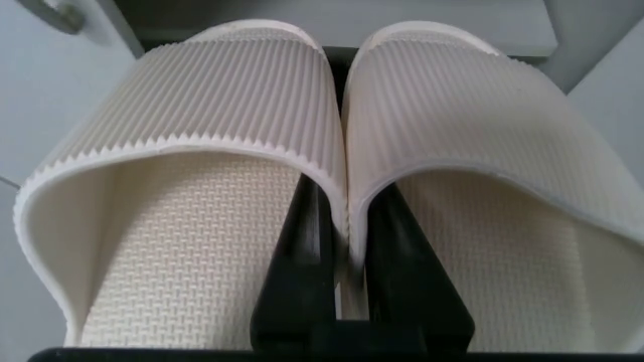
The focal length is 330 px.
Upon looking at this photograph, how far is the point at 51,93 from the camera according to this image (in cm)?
25.2

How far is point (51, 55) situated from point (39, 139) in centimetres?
14.3

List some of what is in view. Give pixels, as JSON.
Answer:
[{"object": "cream slippers", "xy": [231, 111]}]

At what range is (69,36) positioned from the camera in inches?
7.97

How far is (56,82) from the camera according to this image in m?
0.242

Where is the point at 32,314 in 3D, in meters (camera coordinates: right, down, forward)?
(-0.691, 0.327, 0.791)

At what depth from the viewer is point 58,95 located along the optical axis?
254 millimetres

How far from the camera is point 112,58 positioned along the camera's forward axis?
216 mm

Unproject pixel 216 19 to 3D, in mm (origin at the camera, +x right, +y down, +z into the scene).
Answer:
(-87, -134, 277)

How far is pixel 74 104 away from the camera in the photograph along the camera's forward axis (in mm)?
264

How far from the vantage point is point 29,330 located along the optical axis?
0.778 meters

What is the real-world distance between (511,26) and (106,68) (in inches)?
12.45

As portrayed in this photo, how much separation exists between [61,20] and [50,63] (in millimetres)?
56

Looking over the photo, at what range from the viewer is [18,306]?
2.624ft
